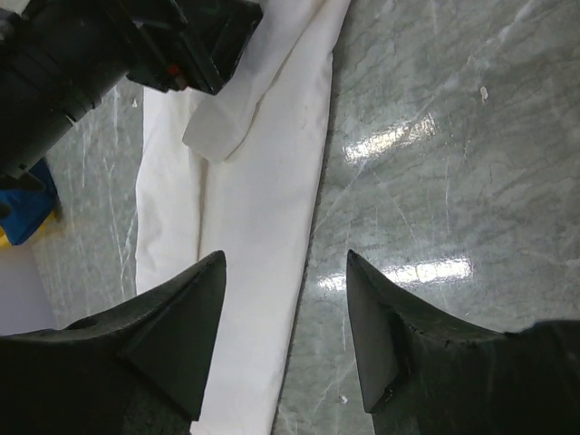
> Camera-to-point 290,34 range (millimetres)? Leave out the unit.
270
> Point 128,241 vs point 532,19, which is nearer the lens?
point 532,19
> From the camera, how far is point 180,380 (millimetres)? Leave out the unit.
92
